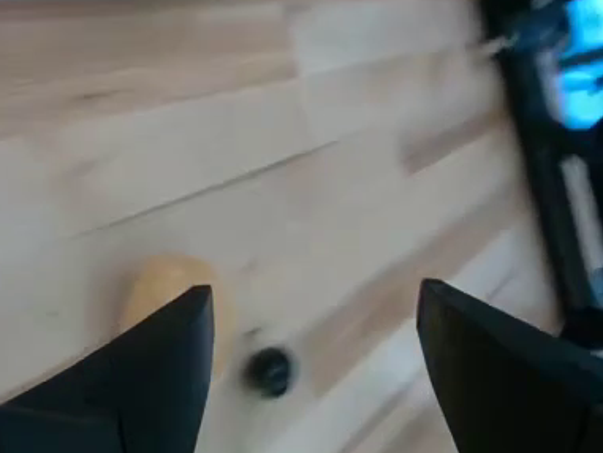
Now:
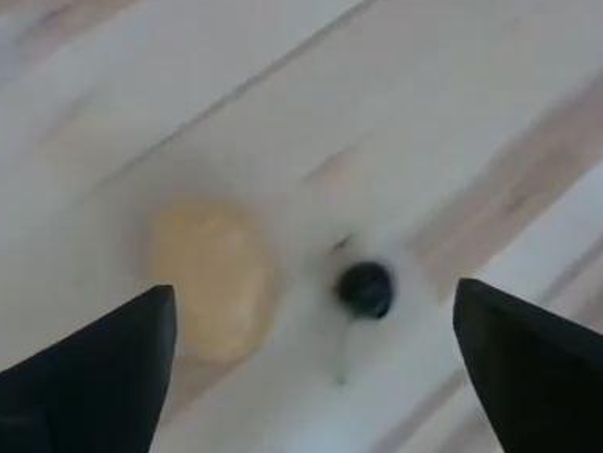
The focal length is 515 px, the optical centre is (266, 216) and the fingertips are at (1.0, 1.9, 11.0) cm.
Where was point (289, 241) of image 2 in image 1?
[219, 319]
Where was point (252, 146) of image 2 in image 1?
[204, 236]
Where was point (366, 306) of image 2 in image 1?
[270, 384]
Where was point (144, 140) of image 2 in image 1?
[128, 208]
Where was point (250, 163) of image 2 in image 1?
[201, 249]
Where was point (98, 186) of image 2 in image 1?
[85, 234]
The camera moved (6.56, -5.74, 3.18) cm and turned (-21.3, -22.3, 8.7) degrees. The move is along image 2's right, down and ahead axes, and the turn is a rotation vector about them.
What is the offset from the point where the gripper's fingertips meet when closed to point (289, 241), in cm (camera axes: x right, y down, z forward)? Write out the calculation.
Match in image 1: (219, 319)
Lens distortion: small
Corrected for the turn = (219, 319) rotated by (21.3, 22.3, -8.7) degrees = (428, 114)
Disparity in x = 428 − 289 = 139 px
Pixels from centre = 428 − 266 = 162 px
Depth = (focal length × move right − pixels from centre × move ahead) / disparity = (515 × 6.56 − 162 × 3.18) / 139 = (3378.4 − 515.16) / 139 = 2863.24 / 139 = 20.6 cm
Right of the camera = (x − centre x) × depth / focal length = (289 − 266) × 20.6 / 515 = 0.9 cm
Down from the camera = (y − centre y) × depth / focal length = (241 − 216) × 20.6 / 515 = 1.0 cm
Offset = (right, down, depth) − fingertips = (0.9, 1.0, 20.6) − (1.0, 1.9, 11.0) = (-0.1, -0.9, 9.6) cm
If I closed now, would that point be between the fingertips? no
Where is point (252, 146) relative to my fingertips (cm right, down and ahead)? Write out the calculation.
Match in image 1: (204, 236)
Lens distortion: small
Corrected for the turn = (204, 236) rotated by (21.3, 22.3, -8.7) degrees = (400, 27)
Disparity in x = 400 − 252 = 148 px
Pixels from centre = 400 − 266 = 134 px
Depth = (focal length × move right − pixels from centre × move ahead) / disparity = (515 × 6.56 − 134 × 3.18) / 148 = (3378.4 − 426.12) / 148 = 2952.28 / 148 = 19.9 cm
Right of the camera = (x − centre x) × depth / focal length = (252 − 266) × 19.9 / 515 = -0.5 cm
Down from the camera = (y − centre y) × depth / focal length = (146 − 216) × 19.9 / 515 = -2.7 cm
Offset = (right, down, depth) − fingertips = (-0.5, -2.7, 19.9) − (1.0, 1.9, 11.0) = (-1.5, -4.6, 8.9) cm
If I closed now, would that point be between the fingertips? no
